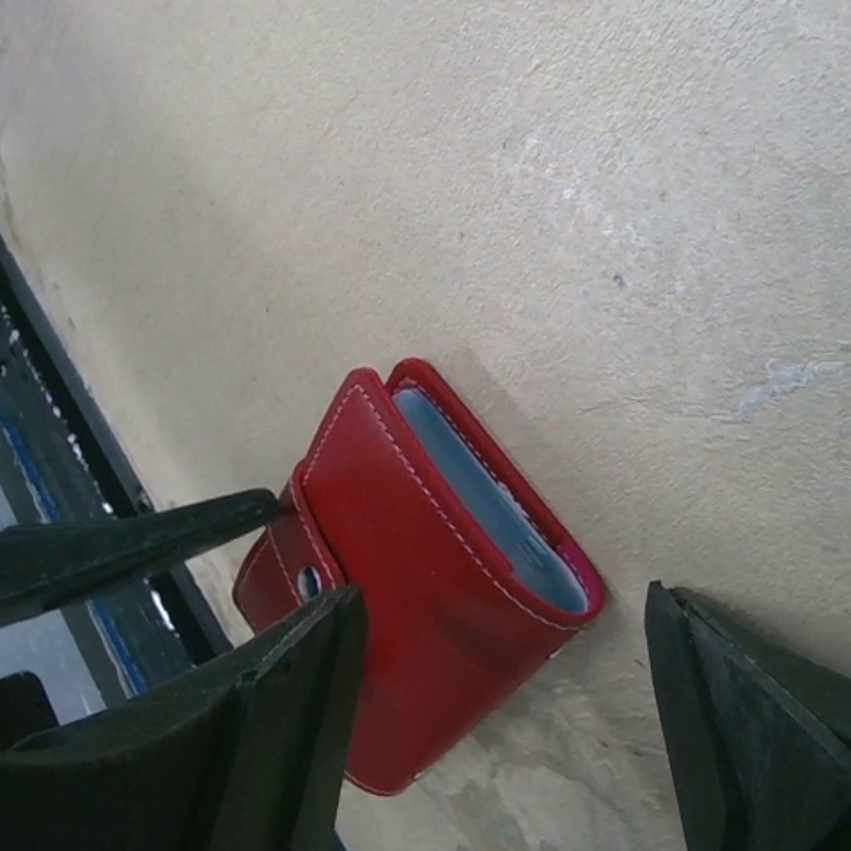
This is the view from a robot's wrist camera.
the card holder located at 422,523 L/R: left
